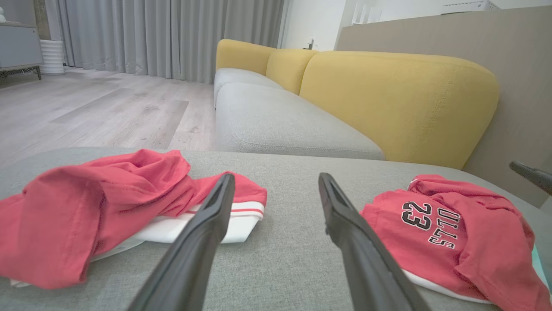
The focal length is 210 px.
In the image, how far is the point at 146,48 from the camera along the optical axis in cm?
296.3

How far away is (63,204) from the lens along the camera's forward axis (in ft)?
0.509

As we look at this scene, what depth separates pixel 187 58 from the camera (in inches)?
124.49

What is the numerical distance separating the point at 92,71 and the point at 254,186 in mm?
3662

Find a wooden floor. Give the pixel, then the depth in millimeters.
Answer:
(107, 103), 1675 millimeters

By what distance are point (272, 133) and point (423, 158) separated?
537 mm

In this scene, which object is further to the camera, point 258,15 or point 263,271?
point 258,15

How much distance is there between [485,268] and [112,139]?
150.8cm

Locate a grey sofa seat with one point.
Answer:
[276,120]

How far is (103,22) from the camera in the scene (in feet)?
8.779

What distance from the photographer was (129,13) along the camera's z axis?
2718mm

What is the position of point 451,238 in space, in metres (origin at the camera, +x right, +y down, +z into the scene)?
(0.195, 0.082, 0.228)

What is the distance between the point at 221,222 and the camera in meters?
0.083

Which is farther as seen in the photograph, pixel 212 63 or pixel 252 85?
pixel 212 63

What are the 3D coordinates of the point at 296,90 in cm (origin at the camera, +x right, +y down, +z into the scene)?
(16.1, -60.8, 171.0)

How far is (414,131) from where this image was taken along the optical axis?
715mm

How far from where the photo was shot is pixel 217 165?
1.152 feet

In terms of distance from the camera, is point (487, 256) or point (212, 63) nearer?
point (487, 256)

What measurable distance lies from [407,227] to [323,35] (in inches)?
85.87
